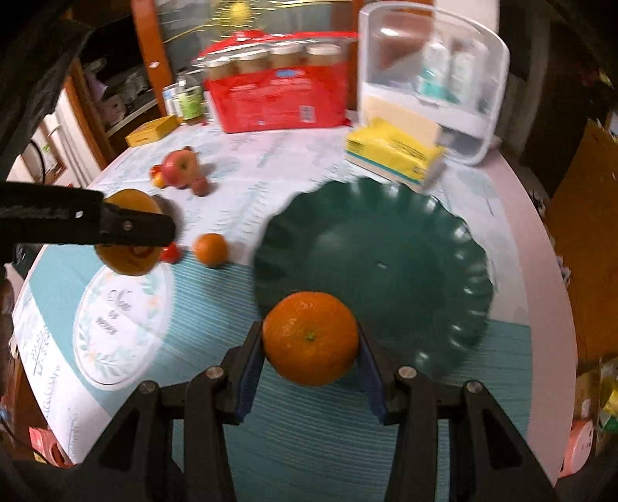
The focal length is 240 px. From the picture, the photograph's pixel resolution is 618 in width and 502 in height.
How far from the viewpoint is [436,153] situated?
0.28 meters

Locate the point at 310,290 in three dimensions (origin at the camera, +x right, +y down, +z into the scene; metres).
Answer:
(0.001, 0.023, 0.221)

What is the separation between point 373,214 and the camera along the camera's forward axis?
10.69 inches

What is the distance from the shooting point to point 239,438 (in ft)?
0.50

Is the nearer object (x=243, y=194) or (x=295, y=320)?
(x=295, y=320)

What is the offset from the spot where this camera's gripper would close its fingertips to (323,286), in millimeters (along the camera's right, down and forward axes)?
(12, -17, 93)

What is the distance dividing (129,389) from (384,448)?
0.25 m

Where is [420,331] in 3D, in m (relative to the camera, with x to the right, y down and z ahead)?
(0.098, 0.058, 0.187)

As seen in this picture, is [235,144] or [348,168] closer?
[348,168]

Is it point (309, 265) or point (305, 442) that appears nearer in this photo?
point (305, 442)

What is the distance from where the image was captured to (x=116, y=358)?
18.9 cm

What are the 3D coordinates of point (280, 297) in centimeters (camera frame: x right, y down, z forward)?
(-2.5, 2.8, 20.7)

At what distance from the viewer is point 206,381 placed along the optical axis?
67 millimetres

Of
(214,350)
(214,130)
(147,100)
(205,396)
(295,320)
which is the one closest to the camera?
(205,396)

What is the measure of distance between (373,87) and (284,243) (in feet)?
1.03

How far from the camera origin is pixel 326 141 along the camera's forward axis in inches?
15.85

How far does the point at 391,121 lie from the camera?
292 mm

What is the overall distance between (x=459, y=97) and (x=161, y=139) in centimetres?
76.0

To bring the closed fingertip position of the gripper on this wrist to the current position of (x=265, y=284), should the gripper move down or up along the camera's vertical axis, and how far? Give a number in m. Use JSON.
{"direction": "up", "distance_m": 0.020}

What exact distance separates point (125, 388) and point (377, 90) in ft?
1.79

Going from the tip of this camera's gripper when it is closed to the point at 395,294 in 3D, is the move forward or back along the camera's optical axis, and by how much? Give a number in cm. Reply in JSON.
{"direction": "forward", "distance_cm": 8.1}

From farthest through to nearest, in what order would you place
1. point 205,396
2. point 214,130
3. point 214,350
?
point 214,130 > point 214,350 > point 205,396

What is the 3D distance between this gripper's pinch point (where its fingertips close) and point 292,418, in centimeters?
9.4

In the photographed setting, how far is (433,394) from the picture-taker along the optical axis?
0.196 feet

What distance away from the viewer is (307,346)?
0.302 ft

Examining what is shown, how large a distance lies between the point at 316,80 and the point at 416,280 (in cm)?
38.9

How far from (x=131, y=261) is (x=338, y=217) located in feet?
0.72
